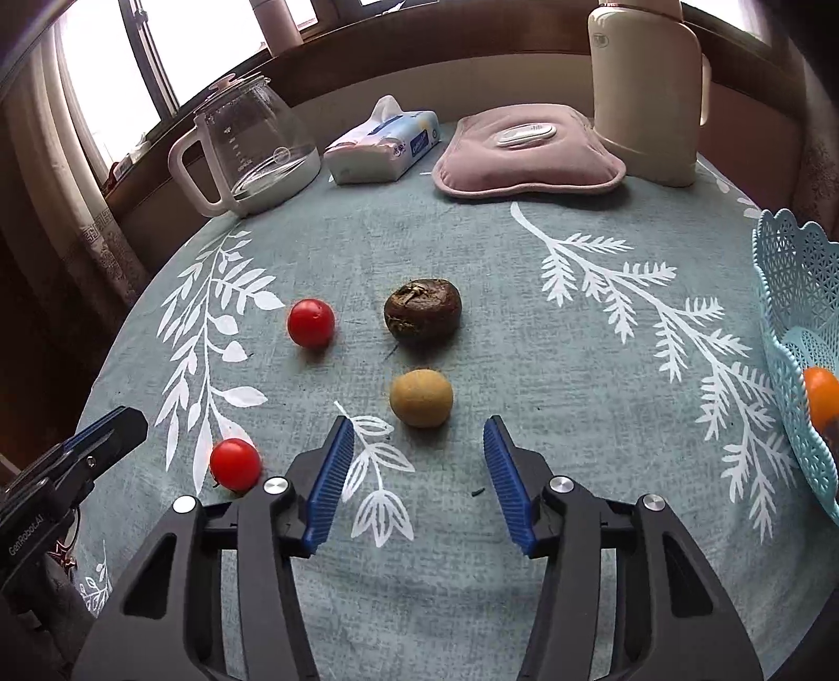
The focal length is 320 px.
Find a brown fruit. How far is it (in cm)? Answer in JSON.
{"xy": [420, 396], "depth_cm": 13.0}
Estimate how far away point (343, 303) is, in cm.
20.8
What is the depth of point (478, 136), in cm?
27.1
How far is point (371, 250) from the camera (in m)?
0.23
